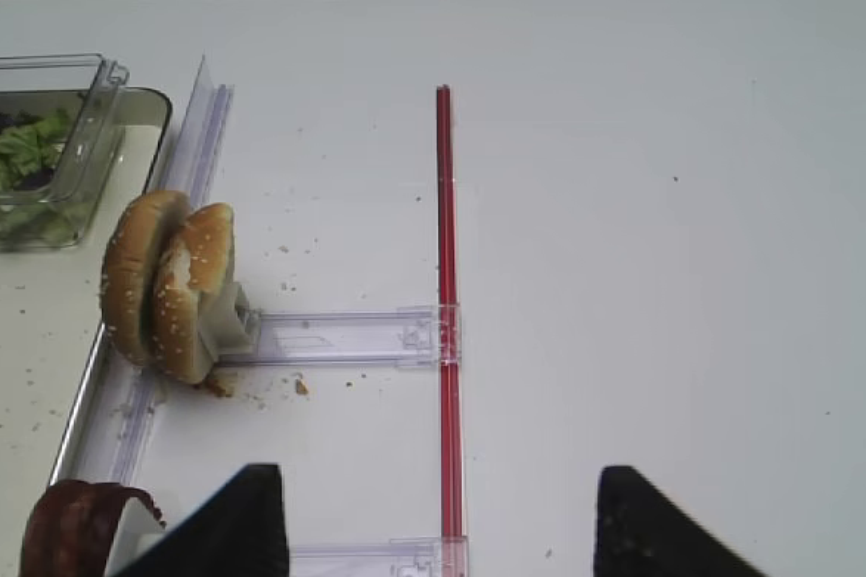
To bring the jaws onto the meat patties vertically in the wrist view, the gripper should travel 10.4 centimetres down.
The distance from the fingertips to the bun halves is 25.0 centimetres.
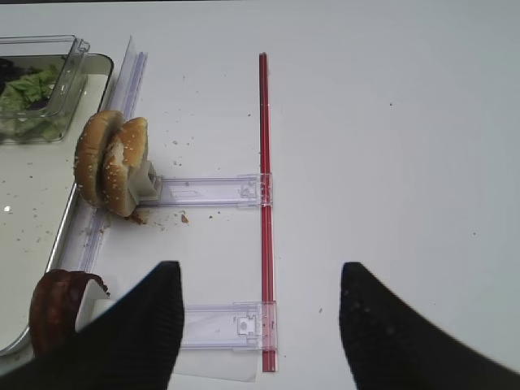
To bring the jaws onto the patties vertically in the wrist view, the gripper should travel 10.5 centimetres down.
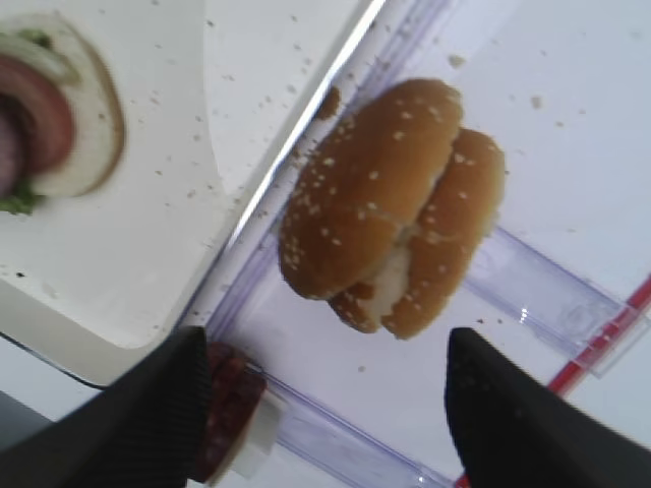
To bring the jaws onto the bun halves at (392, 208) vertically in the wrist view, the gripper should travel 2.7 centimetres up.
